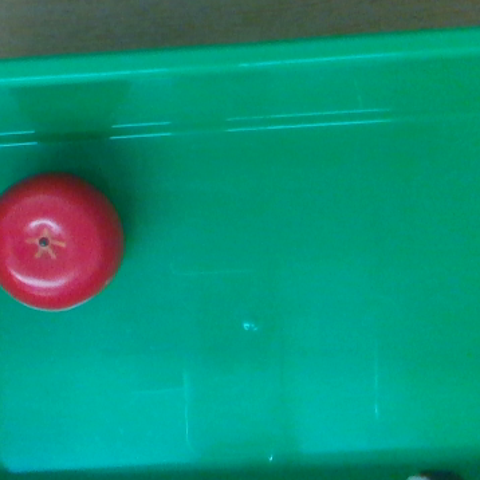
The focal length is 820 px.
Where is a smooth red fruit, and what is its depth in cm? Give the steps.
Position in the image: (54, 237)
Opposite edges: (24, 182), (83, 300)
Span in pixels = √((83 - 24)² + (300 - 182)²) = 132 px
Physical span ≈ 7.0 cm
Distance = focal length · physical span / span in pixels = 820 · 7.0 / 132 = 43.5 cm
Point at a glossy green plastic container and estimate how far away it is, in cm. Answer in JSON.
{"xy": [331, 318], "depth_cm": 47.9}
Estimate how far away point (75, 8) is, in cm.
48.3
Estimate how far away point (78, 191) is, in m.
0.429
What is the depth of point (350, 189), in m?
0.475
